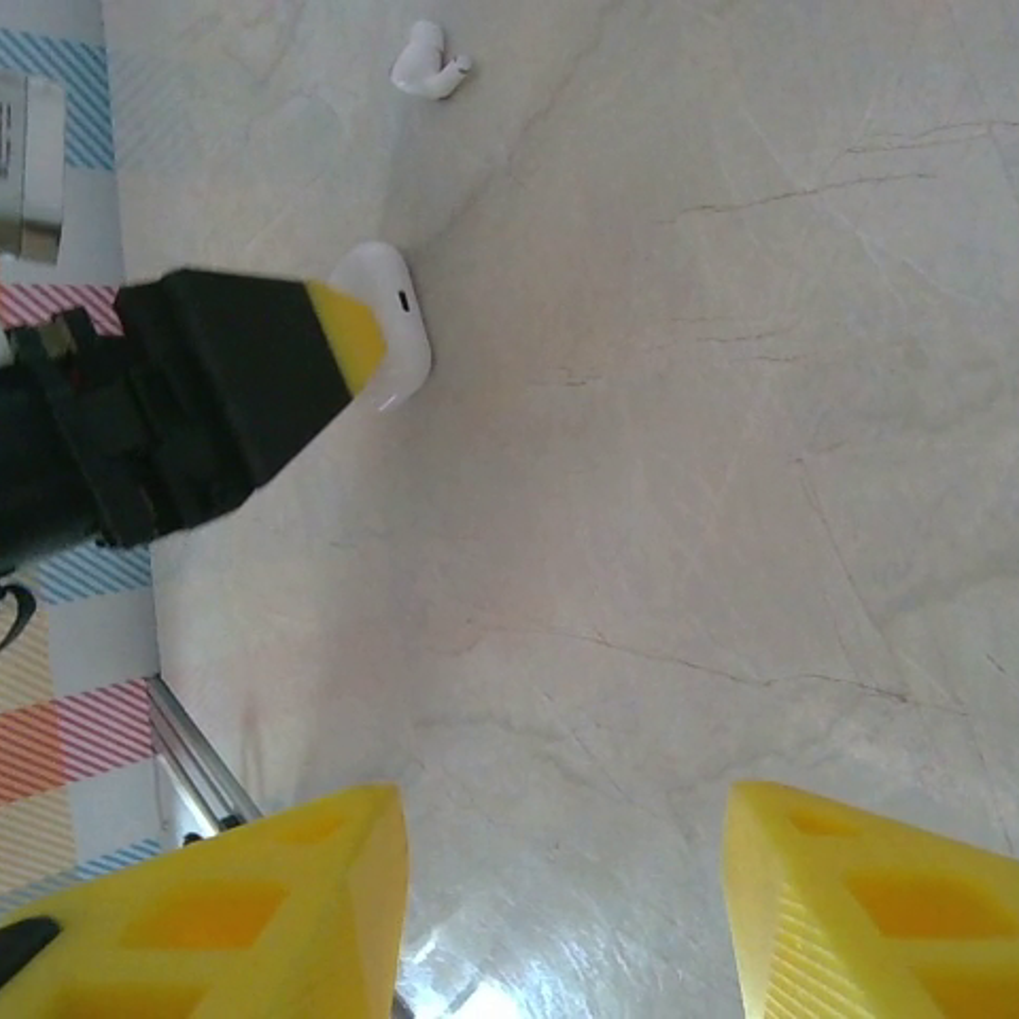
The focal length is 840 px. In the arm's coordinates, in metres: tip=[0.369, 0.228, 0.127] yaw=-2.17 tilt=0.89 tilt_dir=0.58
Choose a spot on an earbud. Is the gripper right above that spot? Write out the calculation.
Earbud: at (427, 64)
Going straight down, the gripper lands at: (992, 622)
Offset right in the picture ≈ -0.183 m
Offset up in the picture ≈ 0.153 m
Picture right, in the arm's axes = (cos(yaw), sin(yaw)) = (cos(-2.17), sin(-2.17)) = (-0.564, -0.826)
Picture up, in the arm's axes = (-sin(yaw), cos(yaw)) = (0.826, -0.564)
Move = offset right × picture right + offset up × picture up = -0.183 × (-0.564, -0.826) + 0.153 × (0.826, -0.564) = (0.230, 0.065) m
New position = tip + move = (0.369, 0.228) + (0.230, 0.065) = (0.599, 0.293) m
Length of the move = √(0.230² + 0.065²) = 0.239 m
Lined up (within 0.02 m)? 0.239 ≥ 0.02, so no
